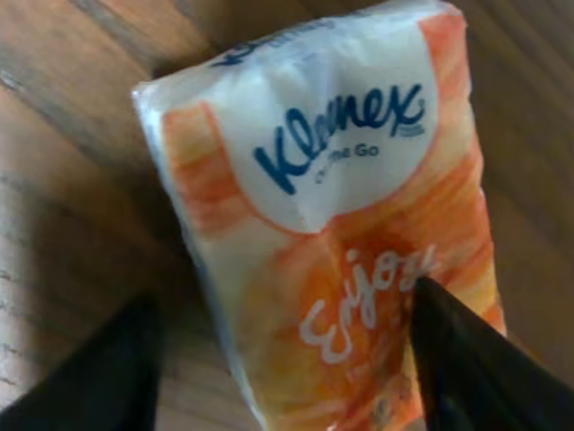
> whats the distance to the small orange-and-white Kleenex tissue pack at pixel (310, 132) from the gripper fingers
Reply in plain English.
The small orange-and-white Kleenex tissue pack at pixel (310, 132) sits 43 millimeters from the gripper's fingertips.
